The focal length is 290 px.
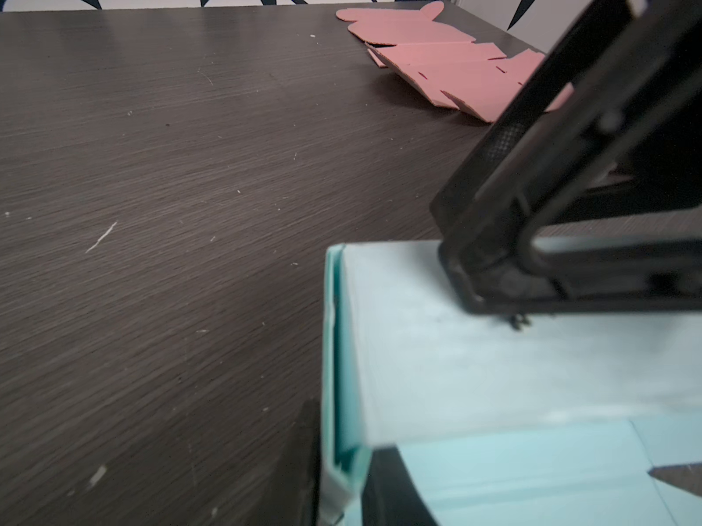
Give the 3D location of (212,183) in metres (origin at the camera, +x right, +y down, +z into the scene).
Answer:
(-0.099, -0.053, 0.204)

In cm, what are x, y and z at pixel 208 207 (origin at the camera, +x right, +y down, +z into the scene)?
(-9.6, -3.6, 19.3)

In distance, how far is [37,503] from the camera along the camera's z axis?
10.6cm

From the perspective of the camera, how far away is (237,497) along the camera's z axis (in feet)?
0.387

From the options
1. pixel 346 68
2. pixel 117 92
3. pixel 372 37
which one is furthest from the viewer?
pixel 372 37

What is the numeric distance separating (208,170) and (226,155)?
21mm

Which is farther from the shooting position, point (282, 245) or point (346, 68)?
point (346, 68)

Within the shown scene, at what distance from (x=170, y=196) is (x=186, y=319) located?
8.8cm

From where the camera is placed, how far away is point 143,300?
0.496 ft

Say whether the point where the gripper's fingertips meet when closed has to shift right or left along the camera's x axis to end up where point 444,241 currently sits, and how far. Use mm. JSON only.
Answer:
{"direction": "right", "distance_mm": 24}

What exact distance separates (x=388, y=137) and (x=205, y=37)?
9.86 inches

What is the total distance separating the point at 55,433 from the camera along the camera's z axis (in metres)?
0.116

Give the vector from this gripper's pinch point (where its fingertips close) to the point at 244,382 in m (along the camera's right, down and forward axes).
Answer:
(-0.046, 0.006, 0.045)

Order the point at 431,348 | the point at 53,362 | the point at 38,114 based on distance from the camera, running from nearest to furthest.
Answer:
the point at 431,348
the point at 53,362
the point at 38,114

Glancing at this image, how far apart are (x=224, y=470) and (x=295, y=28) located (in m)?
0.461

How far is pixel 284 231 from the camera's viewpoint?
0.194 meters

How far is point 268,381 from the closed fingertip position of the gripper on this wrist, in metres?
0.059

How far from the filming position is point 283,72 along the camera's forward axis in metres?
0.311

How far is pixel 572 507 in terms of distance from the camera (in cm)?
13.9

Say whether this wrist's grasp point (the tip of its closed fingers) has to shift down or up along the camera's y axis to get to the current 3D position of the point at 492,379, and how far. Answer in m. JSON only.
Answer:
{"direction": "up", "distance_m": 0.025}

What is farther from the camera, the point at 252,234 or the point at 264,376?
the point at 252,234

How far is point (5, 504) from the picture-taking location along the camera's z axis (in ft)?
0.340

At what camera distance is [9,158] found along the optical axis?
0.183m

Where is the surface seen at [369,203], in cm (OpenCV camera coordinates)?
(1.4, -4.3, 22.4)

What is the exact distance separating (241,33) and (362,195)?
286 millimetres

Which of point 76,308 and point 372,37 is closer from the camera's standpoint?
point 76,308

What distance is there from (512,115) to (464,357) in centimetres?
7.6
